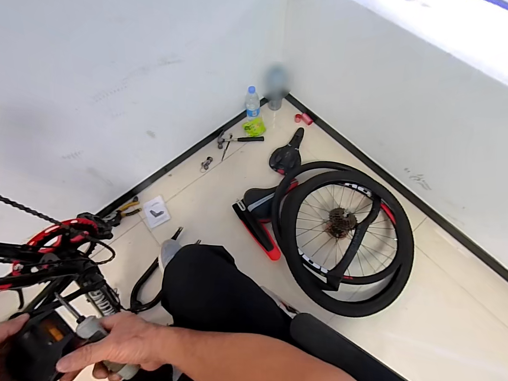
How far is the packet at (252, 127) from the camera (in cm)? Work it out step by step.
Edges: (244, 131), (264, 124)
Real size ~ 10.6 cm
Size in pixels = sqrt((264 - 244)**2 + (131 - 124)**2) = 21 px
Focal length ~ 240 px
Depth = focal length * real size / size in pixels = 240 * 10.6 / 21 = 121.1 cm
